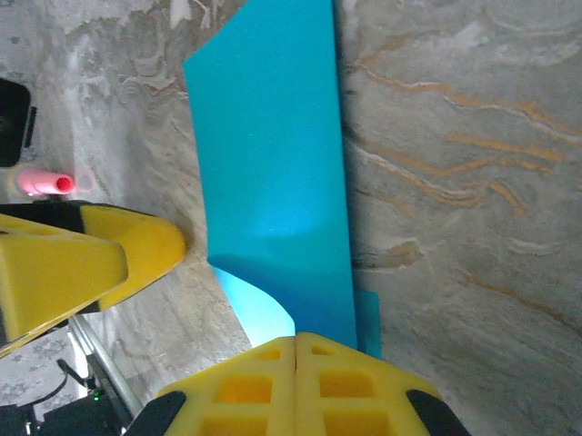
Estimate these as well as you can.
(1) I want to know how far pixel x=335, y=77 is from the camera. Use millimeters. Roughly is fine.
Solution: 98
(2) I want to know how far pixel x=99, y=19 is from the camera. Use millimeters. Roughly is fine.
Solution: 252
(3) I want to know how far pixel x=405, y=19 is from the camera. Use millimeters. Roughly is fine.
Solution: 83
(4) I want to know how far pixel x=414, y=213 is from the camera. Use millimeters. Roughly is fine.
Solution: 89
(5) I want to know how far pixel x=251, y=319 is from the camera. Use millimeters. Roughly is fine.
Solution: 152
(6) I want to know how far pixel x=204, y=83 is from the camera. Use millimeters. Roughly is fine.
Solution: 152
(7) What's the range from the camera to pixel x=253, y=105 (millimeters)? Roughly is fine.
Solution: 128
